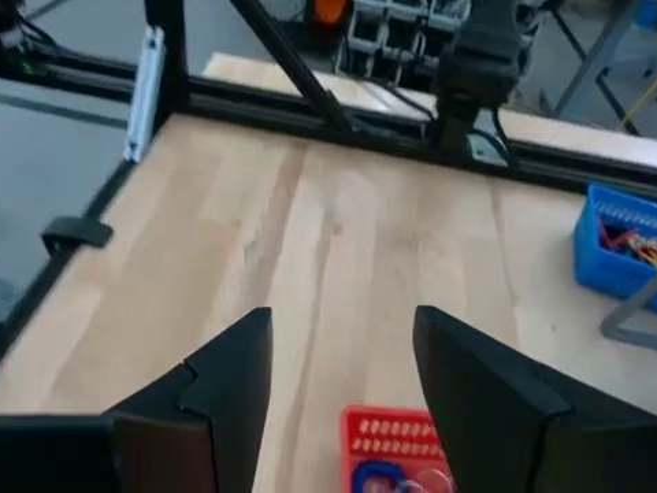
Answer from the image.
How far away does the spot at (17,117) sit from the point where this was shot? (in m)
The distance from the camera to the spot at (17,117) comes out to 1.80 meters.

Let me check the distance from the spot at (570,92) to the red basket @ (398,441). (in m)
The spot at (570,92) and the red basket @ (398,441) sit about 2.63 meters from each other.

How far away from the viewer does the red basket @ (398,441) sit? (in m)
From the viewpoint of this photo, the red basket @ (398,441) is 0.31 meters away.

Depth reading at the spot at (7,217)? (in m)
The spot at (7,217) lies at roughly 1.44 meters from the camera.

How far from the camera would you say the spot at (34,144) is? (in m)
The range from the camera to the spot at (34,144) is 1.70 meters.

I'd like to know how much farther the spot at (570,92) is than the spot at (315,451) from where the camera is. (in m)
The distance from the camera to the spot at (570,92) minus the distance to the spot at (315,451) comes out to 2.11 meters.

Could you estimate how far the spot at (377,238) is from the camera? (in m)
The estimated depth of the spot at (377,238) from the camera is 0.48 meters.

